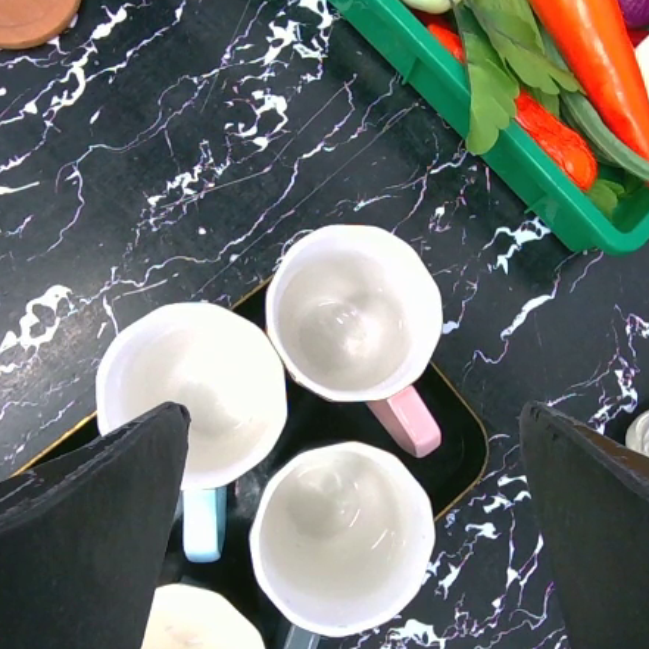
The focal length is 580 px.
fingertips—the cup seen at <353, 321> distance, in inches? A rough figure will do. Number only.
6

